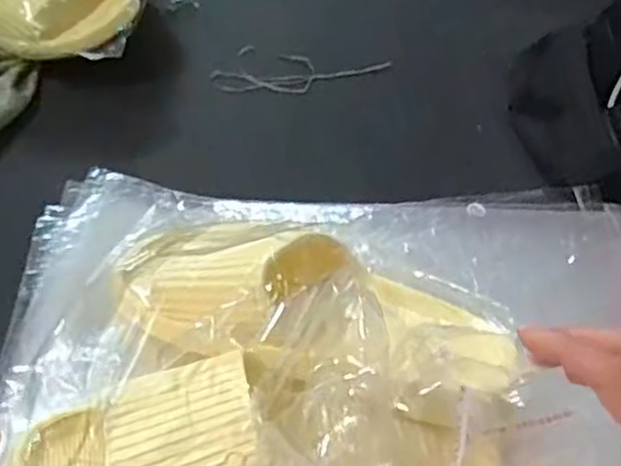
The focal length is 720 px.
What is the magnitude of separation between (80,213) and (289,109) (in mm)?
281

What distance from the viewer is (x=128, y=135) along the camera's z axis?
679 millimetres

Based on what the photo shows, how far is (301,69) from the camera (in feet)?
2.241

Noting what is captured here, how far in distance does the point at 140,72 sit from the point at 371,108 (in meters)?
0.225

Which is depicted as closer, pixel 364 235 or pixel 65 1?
pixel 364 235

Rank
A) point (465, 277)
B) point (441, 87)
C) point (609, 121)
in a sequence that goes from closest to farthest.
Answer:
1. point (465, 277)
2. point (609, 121)
3. point (441, 87)

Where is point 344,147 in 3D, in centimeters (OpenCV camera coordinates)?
(3.3, -8.2, 68.9)

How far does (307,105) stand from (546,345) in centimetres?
44.3

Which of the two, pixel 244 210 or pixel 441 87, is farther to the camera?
pixel 441 87

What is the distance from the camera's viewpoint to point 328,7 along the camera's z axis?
28.82 inches

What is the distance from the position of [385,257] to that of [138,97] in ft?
1.113

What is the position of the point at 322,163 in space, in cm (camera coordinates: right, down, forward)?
(1.2, -6.7, 69.0)

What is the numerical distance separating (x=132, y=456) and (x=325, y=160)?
417 mm

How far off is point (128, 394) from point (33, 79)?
0.394 m

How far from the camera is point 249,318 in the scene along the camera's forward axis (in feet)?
1.186

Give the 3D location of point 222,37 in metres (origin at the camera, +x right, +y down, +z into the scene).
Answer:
(-0.089, -0.196, 0.722)

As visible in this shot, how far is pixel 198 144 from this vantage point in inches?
27.13

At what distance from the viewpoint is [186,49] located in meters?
0.710

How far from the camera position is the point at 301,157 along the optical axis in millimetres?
692

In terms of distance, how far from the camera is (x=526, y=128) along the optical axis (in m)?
0.623

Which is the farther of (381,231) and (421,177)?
(421,177)

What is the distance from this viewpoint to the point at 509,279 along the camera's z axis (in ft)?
1.515

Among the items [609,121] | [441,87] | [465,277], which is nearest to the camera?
[465,277]
